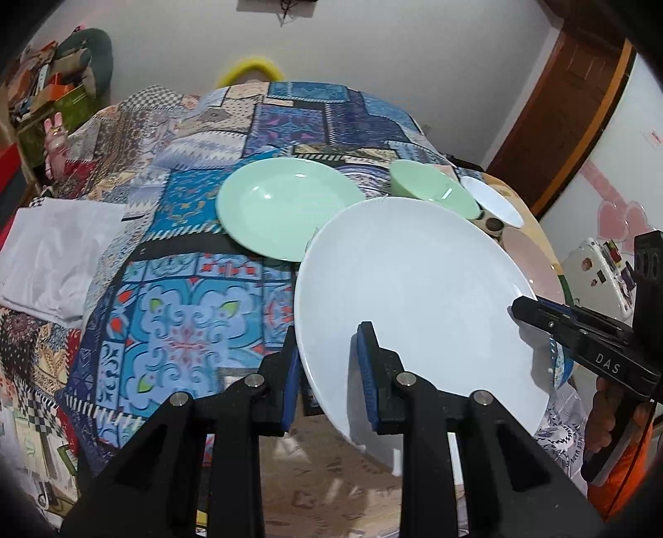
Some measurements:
- deeper object, the spot at pixel (257, 115) vs the spot at pixel (331, 336): the spot at pixel (257, 115)
- camera-to-spot at pixel (418, 145) distance: 0.575 metres
- depth reading for the spot at pixel (293, 385): 0.081 metres
- the spot at pixel (252, 92)/the spot at pixel (227, 394) closer to camera: the spot at pixel (227, 394)
- the spot at pixel (307, 441) distance to camera: 0.149 metres
